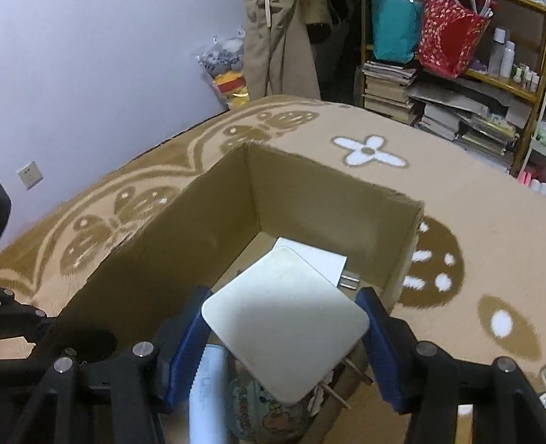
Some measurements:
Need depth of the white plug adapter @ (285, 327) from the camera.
Approximately 9.3 centimetres.
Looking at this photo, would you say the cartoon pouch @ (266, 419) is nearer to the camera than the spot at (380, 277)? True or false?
True.
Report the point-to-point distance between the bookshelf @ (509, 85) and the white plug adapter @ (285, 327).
Approximately 105.4 centimetres.
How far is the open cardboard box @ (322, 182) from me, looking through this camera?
Approximately 19.8 centimetres.
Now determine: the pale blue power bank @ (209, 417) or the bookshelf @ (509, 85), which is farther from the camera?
The bookshelf.
